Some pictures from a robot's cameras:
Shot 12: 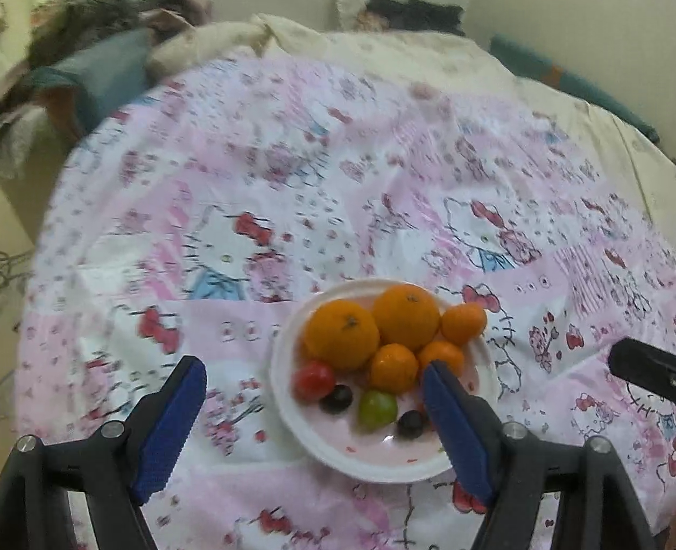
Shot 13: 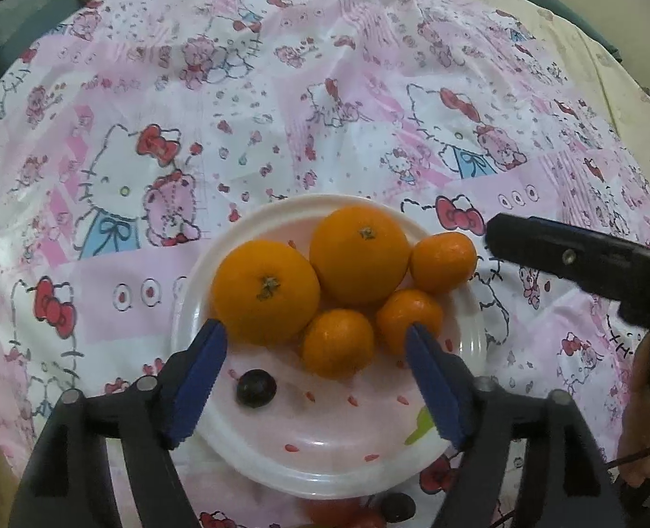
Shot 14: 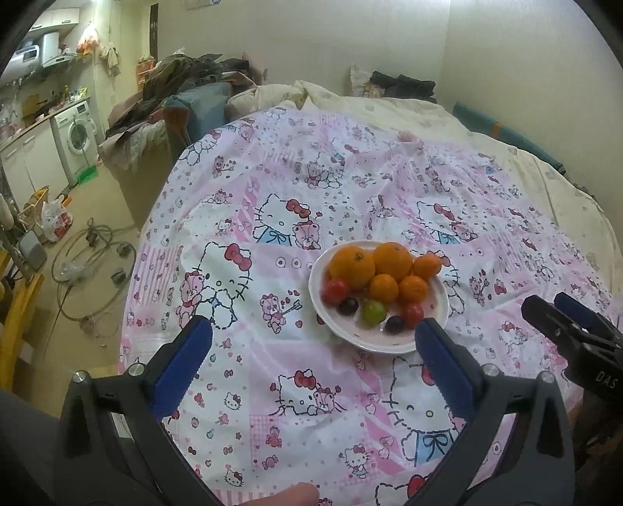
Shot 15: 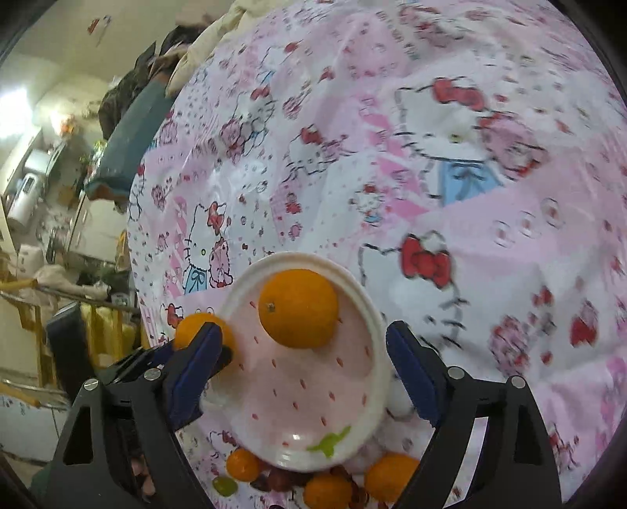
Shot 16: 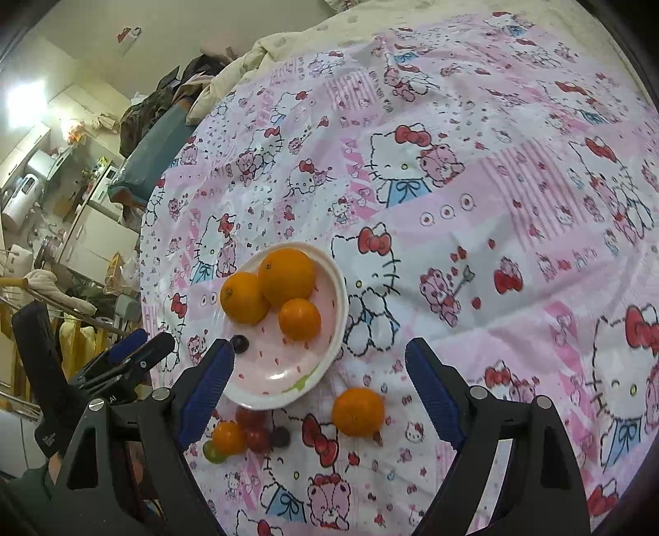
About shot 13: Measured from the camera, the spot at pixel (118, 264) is 16 centimetres away.
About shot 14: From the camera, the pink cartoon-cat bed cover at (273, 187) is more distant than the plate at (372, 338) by 19 centimetres.
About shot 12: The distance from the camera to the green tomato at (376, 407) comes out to 24 centimetres.
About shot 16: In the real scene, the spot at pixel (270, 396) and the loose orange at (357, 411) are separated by 10 centimetres, point to point.
